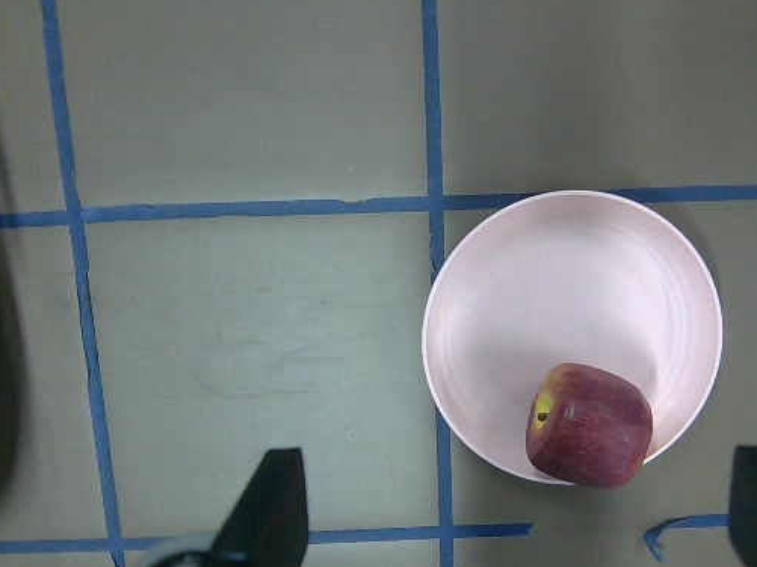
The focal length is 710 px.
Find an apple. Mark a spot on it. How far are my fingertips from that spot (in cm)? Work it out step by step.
Where the fingertips would meet: pixel (516, 465), depth ~ 15.9 cm
Apple: pixel (590, 424), depth ~ 41.6 cm
Ahead = object depth - fingertip depth = 41.6 - 15.9 = 25.7 cm
Right of the fingertips ~ 6.2 cm
Down from the fingertips ~ 3.8 cm
Straight-line distance = sqrt(ahead**2 + right**2 + down**2) = sqrt(25.7**2 + 6.2**2 + 3.8**2) = 26.7 cm
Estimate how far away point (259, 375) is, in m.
0.490
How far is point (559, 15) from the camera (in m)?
0.452
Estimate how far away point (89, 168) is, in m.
0.461
